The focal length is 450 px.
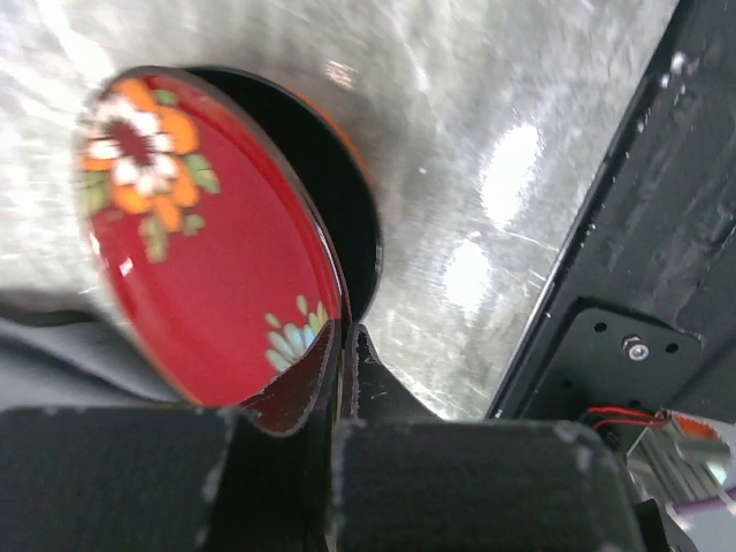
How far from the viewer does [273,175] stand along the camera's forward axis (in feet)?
0.506

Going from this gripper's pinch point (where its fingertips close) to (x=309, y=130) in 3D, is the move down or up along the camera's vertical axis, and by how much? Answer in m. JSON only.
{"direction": "up", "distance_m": 0.082}

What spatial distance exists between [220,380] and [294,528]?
169mm

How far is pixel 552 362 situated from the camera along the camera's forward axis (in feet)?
0.846

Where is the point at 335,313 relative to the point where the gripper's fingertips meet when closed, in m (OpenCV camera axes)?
(-0.005, -0.006, 0.008)

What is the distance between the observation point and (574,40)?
196 mm

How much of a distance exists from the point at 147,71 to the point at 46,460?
177 millimetres

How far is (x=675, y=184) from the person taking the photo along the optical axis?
0.698 ft

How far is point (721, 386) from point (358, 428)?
11.83 inches

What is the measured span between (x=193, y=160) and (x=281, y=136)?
1.53 inches

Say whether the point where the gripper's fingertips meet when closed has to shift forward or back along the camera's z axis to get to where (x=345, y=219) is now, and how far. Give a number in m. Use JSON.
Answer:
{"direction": "forward", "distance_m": 0.056}

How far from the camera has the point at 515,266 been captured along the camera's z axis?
0.243m

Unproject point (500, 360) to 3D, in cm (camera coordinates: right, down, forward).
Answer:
(8.0, 4.9, 26.9)

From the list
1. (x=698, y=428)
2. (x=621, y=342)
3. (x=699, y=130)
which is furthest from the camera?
(x=698, y=428)

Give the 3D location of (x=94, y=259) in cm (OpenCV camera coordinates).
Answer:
(-16.8, -1.2, 27.6)

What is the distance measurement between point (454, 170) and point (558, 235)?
6.4 centimetres

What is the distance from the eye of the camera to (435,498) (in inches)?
1.18

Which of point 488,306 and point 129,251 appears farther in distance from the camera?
point 488,306

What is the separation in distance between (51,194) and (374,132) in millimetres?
194

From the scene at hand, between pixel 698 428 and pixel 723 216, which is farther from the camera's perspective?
pixel 698 428

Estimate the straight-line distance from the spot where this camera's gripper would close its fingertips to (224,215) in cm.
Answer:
7.1

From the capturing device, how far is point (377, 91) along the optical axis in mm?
215

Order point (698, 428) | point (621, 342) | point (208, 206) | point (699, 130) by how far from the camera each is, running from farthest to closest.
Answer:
1. point (698, 428)
2. point (621, 342)
3. point (699, 130)
4. point (208, 206)

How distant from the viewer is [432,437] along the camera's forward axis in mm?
32

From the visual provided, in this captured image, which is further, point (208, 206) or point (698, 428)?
point (698, 428)

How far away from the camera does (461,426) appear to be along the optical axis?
33 mm

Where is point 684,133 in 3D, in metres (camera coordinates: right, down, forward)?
(0.146, -0.066, 0.204)
